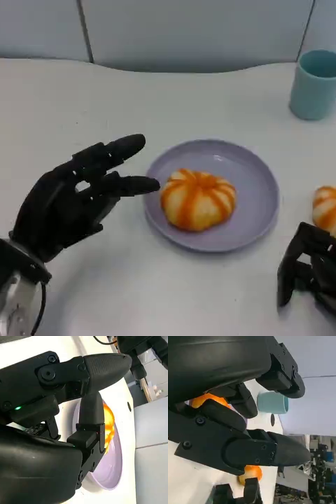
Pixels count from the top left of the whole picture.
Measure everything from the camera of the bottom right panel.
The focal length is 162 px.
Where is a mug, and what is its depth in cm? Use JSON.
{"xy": [272, 402], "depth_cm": 53.2}
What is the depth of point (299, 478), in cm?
187.8
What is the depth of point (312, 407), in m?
0.698
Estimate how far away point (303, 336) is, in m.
0.486
